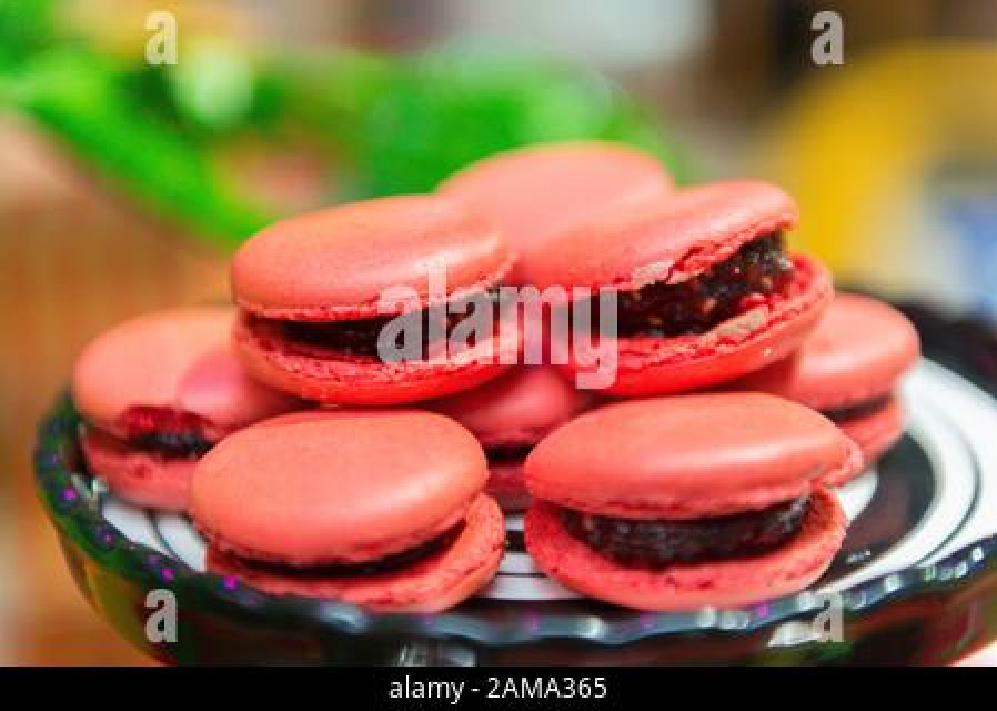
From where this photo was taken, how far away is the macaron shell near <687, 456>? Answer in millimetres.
It's roughly 262 millimetres from the lens.

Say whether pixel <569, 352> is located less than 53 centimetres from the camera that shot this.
yes

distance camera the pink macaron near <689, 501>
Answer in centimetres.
I'd say 26.2 centimetres.

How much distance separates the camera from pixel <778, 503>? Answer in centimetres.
About 26.8 centimetres.

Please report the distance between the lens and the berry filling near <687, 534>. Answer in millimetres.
It's roughly 266 millimetres from the lens.

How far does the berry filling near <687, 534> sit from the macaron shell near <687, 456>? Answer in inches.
That's roughly 0.5 inches.

